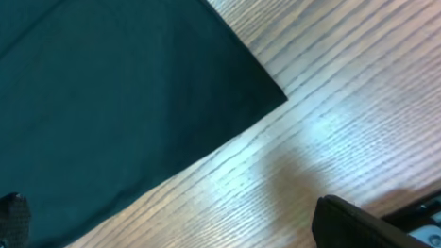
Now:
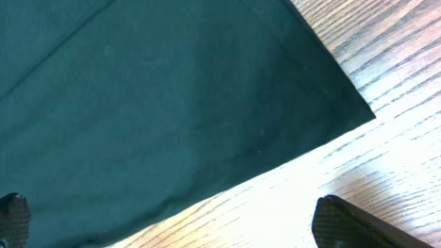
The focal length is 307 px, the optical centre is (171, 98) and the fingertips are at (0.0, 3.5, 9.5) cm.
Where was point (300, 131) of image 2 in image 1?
[228, 118]
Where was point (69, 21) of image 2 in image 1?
[11, 29]
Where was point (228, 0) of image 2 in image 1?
[156, 5]
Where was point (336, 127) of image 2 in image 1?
[257, 111]
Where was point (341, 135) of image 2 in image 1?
[261, 118]
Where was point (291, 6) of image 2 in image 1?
[210, 8]
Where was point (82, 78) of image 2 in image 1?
[28, 82]
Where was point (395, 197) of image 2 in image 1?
[312, 168]
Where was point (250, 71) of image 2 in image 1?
[181, 67]
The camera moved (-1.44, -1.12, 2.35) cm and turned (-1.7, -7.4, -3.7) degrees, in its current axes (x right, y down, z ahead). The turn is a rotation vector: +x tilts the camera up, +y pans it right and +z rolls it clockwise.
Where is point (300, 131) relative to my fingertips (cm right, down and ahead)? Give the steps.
Match in image 1: (228, 118)
Lens distortion: small
Corrected for the turn = (228, 118) rotated by (1.7, 7.4, 3.7) degrees = (269, 114)
Parallax in x = 269 - 300 = -31 px
Pixels from centre = 269 - 171 = 98 px
Depth = (focal length * move right - pixels from centre * move ahead) / parallax = (307 * (-1.44) - 98 * 2.35) / (-31) = (-442.08 - 230.3) / (-31) = -672.38 / (-31) = 21.7 cm
Right of the camera = (x - centre x) * depth / focal length = (300 - 171) * 21.7 / 307 = 9.1 cm
Down from the camera = (y - centre y) * depth / focal length = (131 - 98) * 21.7 / 307 = 2.3 cm
From the fingertips = (right, down, depth) - fingertips = (9.1, 2.3, 21.7) - (0.0, 3.5, 9.5) = (9.1, -1.2, 12.2) cm
Between the fingers? no
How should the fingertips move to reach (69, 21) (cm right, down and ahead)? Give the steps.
Match in image 1: (11, 29)
Lens distortion: small
Corrected for the turn = (11, 29) rotated by (1.7, 7.4, 3.7) degrees = (62, 15)
Parallax in x = 62 - 69 = -7 px, too small to triangulate
Estimated depth ≈ 24.5 cm
Right of the camera = (x - centre x) * depth / focal length = (69 - 171) * 24.5 / 307 = -8.1 cm
Down from the camera = (y - centre y) * depth / focal length = (21 - 98) * 24.5 / 307 = -6.1 cm
From the fingertips = (right, down, depth) - fingertips = (-8.1, -6.1, 24.5) - (0.0, 3.5, 9.5) = (-8.1, -9.6, 15.0) cm
Between the fingers? no
